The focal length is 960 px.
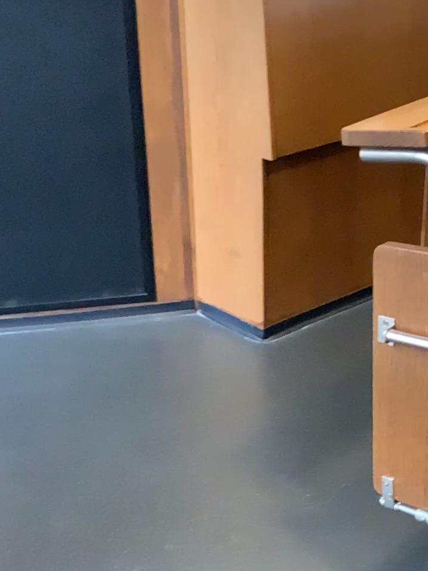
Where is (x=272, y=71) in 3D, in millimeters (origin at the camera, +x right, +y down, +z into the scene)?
(133, -486, 2198)

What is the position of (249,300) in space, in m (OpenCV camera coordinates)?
(0.09, 0.04, 2.44)

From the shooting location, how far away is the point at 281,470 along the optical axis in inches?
74.6

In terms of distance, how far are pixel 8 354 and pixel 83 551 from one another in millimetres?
837

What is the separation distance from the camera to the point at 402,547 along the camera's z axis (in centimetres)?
165

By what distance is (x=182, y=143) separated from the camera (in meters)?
2.42

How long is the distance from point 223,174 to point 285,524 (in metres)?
0.98

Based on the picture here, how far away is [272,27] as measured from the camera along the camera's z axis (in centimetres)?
216

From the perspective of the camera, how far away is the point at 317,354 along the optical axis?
2.35 m

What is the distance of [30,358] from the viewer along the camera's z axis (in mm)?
2393

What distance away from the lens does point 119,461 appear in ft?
6.41

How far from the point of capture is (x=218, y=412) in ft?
6.96

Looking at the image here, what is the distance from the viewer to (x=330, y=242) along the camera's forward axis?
2.53 metres

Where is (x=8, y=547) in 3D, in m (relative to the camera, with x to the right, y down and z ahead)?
(-0.36, 0.46, 1.71)
